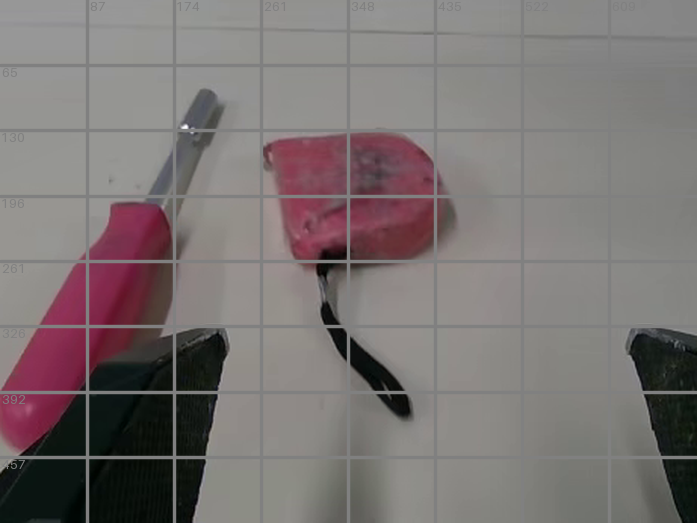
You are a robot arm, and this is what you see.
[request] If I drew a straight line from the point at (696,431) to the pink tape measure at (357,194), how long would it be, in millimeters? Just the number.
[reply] 140
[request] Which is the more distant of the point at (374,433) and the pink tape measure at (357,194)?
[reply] pink tape measure at (357,194)
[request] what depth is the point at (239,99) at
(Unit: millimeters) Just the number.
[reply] 284
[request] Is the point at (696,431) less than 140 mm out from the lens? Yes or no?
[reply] Yes.
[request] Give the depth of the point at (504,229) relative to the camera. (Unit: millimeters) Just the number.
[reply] 217
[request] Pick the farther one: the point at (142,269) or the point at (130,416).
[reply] point at (142,269)
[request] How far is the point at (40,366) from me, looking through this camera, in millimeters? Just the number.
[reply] 154
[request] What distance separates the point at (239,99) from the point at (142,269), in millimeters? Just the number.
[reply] 128
